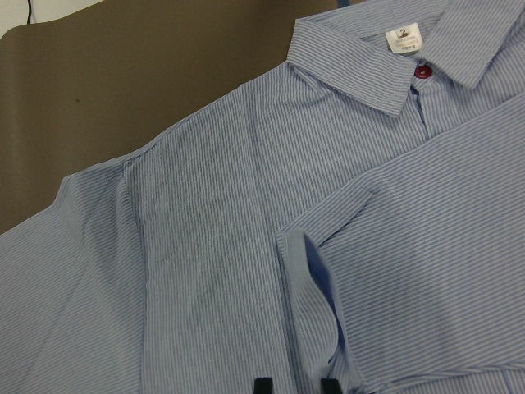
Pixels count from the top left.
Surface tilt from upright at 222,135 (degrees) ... 89
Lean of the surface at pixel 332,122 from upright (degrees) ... 90
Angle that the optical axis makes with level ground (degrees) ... 68
